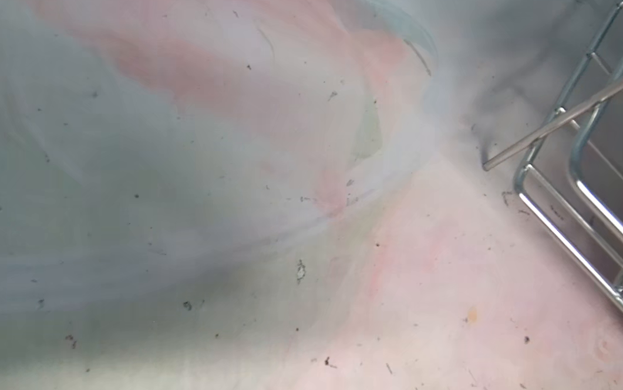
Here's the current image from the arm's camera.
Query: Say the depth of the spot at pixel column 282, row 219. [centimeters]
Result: 16.1 cm
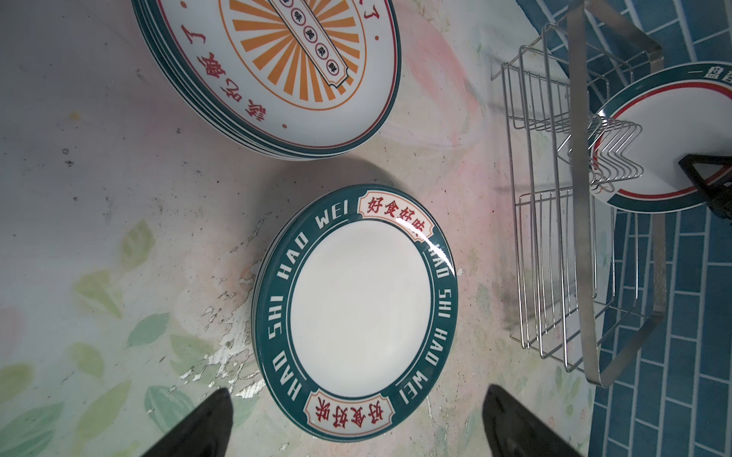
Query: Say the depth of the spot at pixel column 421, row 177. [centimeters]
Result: 30.0 cm
